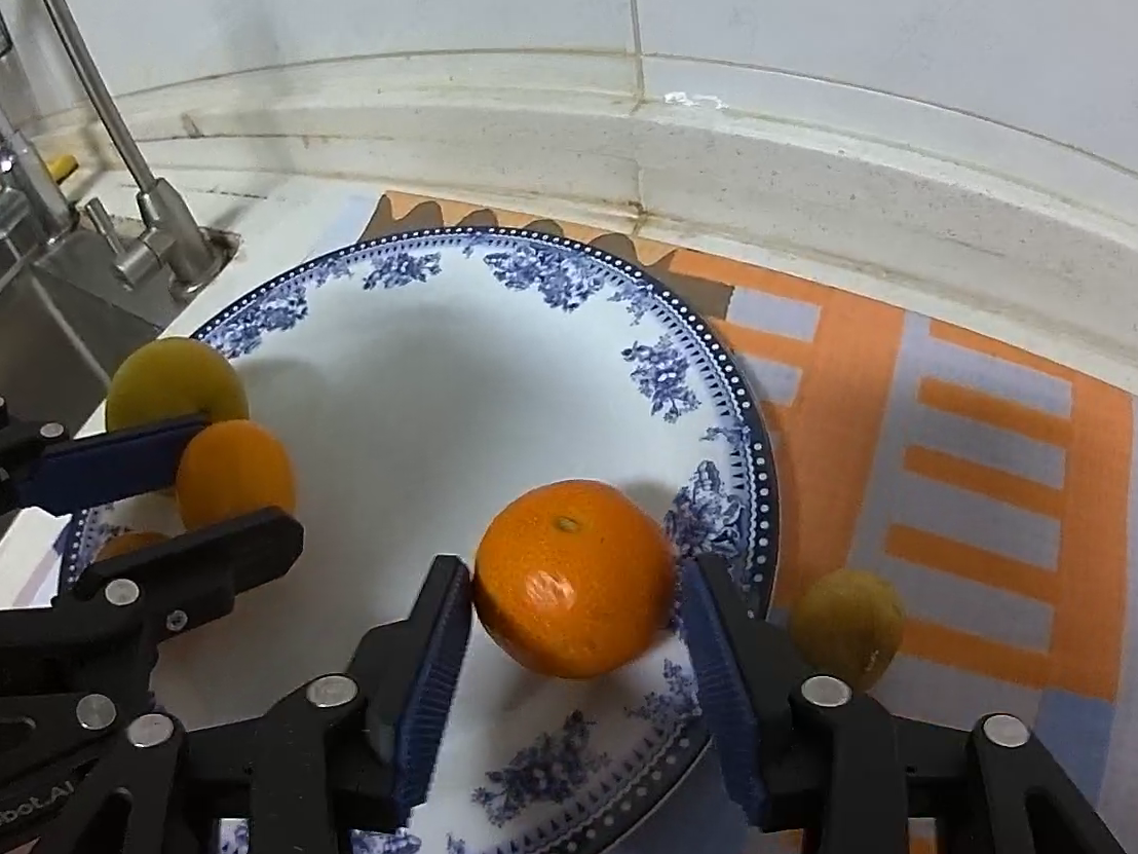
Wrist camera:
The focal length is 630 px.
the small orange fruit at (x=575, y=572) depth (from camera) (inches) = 4.3
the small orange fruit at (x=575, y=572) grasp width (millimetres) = 38
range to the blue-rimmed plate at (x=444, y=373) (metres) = 0.194
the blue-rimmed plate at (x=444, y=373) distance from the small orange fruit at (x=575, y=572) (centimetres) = 10.3
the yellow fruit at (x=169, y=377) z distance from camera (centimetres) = 15.5
